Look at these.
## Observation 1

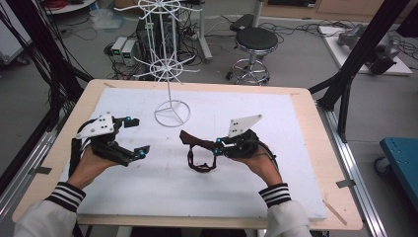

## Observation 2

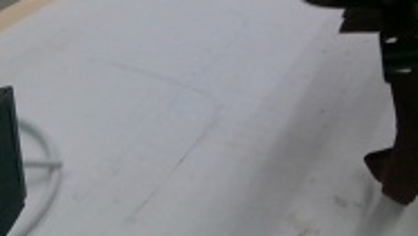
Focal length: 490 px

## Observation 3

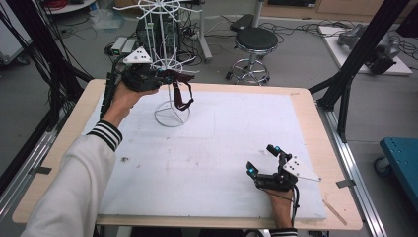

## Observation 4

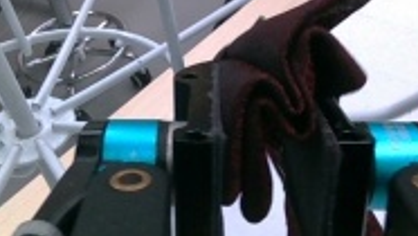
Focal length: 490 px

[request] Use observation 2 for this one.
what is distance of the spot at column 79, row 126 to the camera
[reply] 13.7 in
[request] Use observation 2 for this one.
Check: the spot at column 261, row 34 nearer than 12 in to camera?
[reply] no
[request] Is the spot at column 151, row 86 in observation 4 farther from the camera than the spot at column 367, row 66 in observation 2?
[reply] yes
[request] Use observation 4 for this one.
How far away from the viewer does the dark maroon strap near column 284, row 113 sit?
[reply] 3.7 in
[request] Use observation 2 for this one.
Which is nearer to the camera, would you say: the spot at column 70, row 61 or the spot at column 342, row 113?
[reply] the spot at column 342, row 113
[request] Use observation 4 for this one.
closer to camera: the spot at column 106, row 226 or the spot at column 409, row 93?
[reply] the spot at column 106, row 226
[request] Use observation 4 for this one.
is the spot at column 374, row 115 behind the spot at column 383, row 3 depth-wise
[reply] no
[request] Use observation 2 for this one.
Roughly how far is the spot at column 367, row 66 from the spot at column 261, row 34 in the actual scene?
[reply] 3.8 in
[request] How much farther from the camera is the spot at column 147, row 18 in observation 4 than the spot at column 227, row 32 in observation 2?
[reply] 47.5 in
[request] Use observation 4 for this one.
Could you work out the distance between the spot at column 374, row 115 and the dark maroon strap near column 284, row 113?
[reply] 12.9 in
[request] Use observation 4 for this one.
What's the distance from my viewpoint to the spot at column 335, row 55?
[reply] 3.9 in
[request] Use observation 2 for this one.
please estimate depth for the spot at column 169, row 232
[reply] 10.9 in
